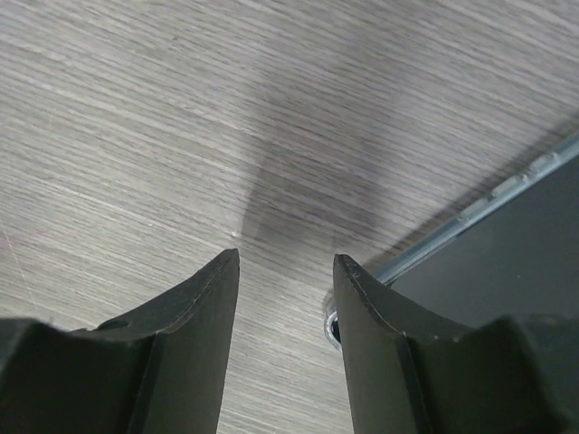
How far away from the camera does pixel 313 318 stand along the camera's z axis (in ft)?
0.577

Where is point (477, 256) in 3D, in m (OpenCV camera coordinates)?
(0.082, 0.017, 0.154)

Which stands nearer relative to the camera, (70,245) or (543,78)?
(543,78)

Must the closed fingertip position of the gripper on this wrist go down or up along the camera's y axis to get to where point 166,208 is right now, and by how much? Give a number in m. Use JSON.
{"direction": "up", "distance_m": 0.022}

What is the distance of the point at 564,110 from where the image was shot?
0.133 meters

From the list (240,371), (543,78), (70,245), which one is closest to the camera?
(543,78)

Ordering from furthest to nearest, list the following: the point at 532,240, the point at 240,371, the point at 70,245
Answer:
the point at 240,371
the point at 70,245
the point at 532,240

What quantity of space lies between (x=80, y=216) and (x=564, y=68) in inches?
8.23

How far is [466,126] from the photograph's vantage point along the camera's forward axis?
0.137 metres

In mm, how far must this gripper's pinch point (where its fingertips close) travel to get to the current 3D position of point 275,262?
17

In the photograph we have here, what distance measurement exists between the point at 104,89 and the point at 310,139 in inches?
3.41

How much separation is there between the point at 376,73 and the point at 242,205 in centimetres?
7.6

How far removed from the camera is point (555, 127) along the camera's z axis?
13.5cm

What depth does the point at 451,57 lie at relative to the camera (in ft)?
0.423

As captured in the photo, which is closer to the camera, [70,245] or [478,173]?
[478,173]

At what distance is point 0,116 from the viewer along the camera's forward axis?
0.151 metres

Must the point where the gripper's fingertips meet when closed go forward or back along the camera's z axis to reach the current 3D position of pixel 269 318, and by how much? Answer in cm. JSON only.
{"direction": "forward", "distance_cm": 2.8}

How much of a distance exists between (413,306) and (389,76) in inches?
3.47

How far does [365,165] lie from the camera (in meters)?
0.146

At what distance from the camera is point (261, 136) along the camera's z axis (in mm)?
145

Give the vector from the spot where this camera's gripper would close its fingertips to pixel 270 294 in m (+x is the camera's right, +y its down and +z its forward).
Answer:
(-0.007, 0.020, 0.023)

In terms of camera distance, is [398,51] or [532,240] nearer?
[398,51]

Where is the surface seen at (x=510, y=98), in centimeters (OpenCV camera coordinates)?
(8.3, -4.5, 13.2)

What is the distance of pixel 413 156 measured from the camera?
0.143 m

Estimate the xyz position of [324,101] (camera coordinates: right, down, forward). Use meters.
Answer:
(0.013, -0.045, 0.138)

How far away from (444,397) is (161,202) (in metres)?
0.140

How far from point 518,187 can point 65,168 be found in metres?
0.195
